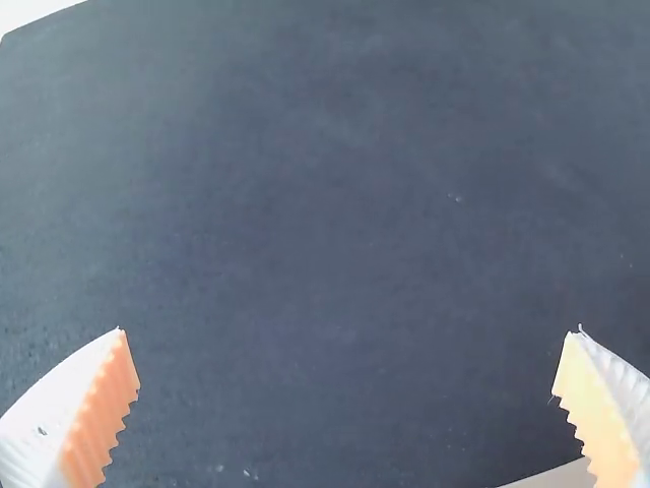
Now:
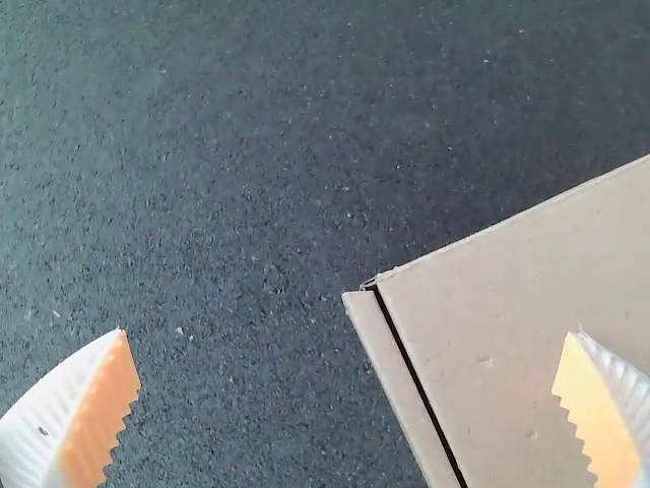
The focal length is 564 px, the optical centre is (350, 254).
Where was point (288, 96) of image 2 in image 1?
[432, 366]
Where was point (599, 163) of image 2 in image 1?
hidden
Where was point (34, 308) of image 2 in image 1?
[226, 465]
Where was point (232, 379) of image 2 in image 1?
out of view
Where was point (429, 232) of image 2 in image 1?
[503, 462]
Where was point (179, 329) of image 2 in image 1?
out of view
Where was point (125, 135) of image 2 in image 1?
[316, 368]
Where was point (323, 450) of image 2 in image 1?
out of view
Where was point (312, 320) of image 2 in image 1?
out of view
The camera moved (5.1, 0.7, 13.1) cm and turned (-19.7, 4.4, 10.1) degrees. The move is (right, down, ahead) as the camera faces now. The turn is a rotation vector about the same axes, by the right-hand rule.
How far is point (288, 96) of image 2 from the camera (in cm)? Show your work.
Same point in image 1: (432, 366)
Lens distortion: too large to triangulate
Estimated depth ≈ 22.1 cm
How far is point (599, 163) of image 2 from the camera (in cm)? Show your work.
Same point in image 1: hidden, so can't triangulate
Estimated depth ≈ 21.4 cm
